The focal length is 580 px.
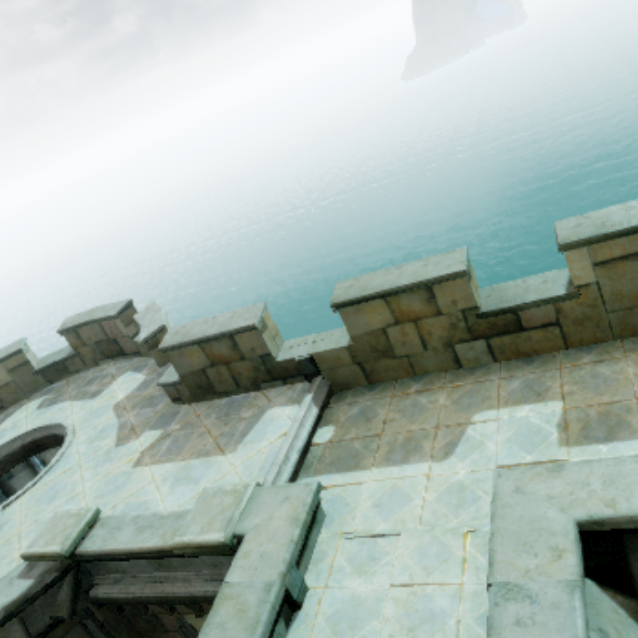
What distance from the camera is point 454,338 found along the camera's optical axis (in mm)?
9717

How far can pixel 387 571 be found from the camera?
712 centimetres

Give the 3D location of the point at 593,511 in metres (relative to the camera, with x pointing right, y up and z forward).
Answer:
(2.74, -1.91, 5.90)

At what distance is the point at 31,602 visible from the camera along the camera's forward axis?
9.16m

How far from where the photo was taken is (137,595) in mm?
9301

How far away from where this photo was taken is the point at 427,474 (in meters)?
8.16

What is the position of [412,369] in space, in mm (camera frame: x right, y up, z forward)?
(1650, -872, 10297)

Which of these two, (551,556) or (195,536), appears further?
(195,536)

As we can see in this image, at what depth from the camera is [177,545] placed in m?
8.18

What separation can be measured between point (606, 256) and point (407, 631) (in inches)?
221

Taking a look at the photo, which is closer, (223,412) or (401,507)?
(401,507)

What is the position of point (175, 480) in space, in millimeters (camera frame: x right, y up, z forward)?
(-2442, -2743, 10129)

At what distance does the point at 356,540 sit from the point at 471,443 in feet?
6.89

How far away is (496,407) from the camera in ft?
28.8

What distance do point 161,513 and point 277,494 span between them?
216 centimetres

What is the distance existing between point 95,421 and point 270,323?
545 cm

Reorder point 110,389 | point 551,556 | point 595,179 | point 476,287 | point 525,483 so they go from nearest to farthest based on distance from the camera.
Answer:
point 551,556 → point 525,483 → point 476,287 → point 110,389 → point 595,179

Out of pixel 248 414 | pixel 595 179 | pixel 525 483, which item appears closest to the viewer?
pixel 525 483

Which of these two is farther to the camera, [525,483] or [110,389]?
[110,389]

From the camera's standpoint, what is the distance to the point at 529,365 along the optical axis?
931cm

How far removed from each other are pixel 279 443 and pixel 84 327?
9259 mm

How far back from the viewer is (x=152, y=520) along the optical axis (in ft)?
30.0

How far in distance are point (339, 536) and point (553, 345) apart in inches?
175
